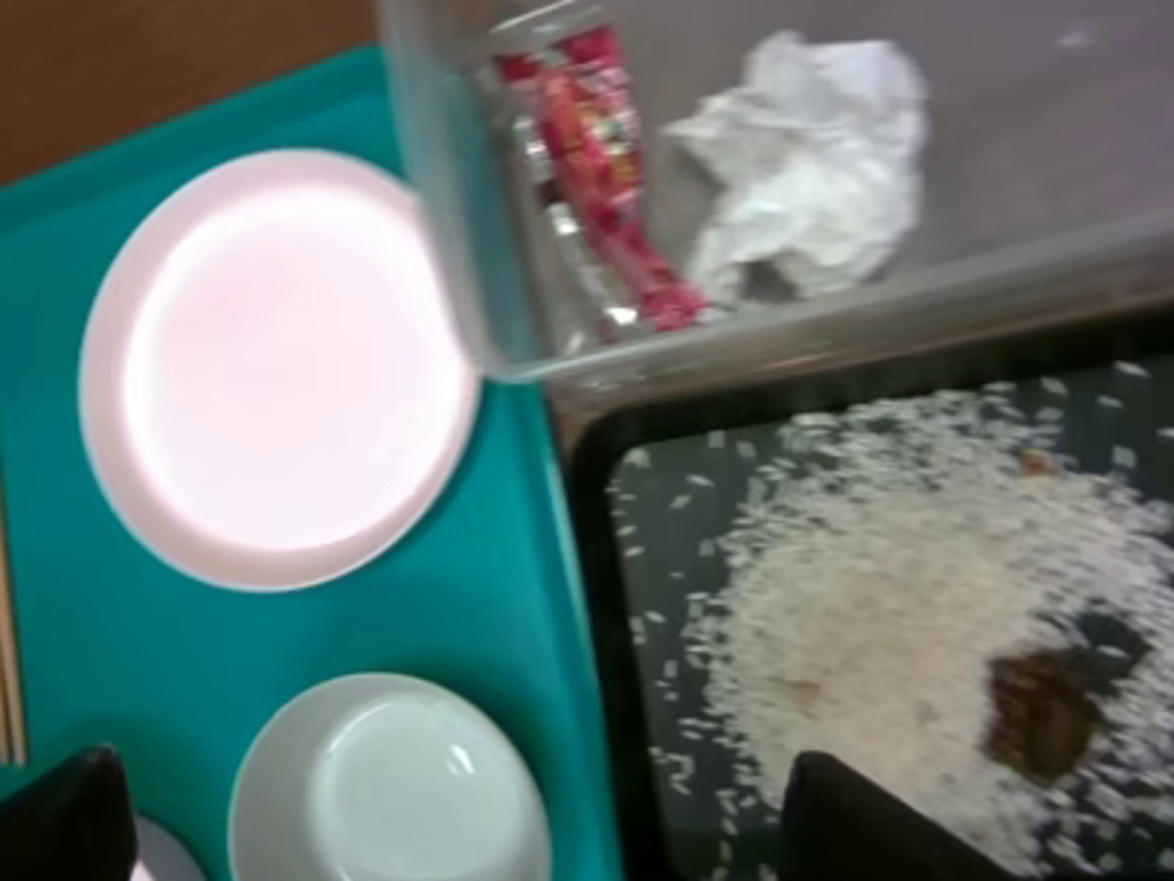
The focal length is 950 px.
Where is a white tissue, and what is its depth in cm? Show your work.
Position in the image: (803, 138)
Endpoints: (712, 173), (917, 152)
Apparent size = √((917 - 712)² + (173 - 152)²) = 206 px
Physical size ≈ 6.6 cm
Depth = focal length × physical size / apparent size = 950 × 6.6 / 206 = 30.4 cm
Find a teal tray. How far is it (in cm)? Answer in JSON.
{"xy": [164, 661], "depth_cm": 42.4}
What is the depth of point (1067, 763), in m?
0.310
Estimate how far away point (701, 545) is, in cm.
35.5
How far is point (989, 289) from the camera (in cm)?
24.2
